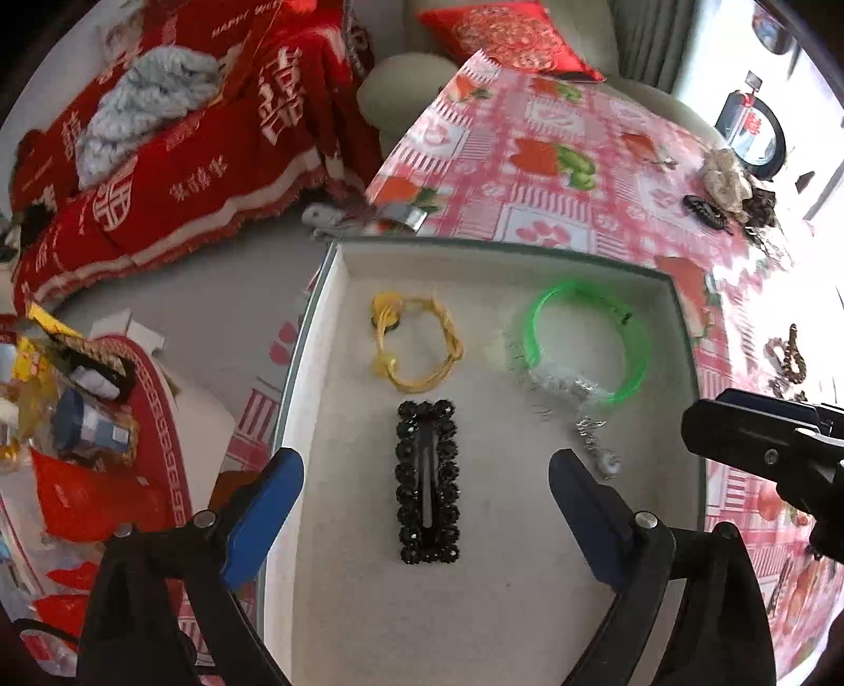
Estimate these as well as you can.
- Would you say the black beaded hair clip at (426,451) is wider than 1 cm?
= Yes
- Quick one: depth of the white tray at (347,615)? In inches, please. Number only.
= 4.9
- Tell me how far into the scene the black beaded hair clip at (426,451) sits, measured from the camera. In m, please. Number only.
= 0.150
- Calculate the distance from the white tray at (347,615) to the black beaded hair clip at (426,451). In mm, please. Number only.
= 99
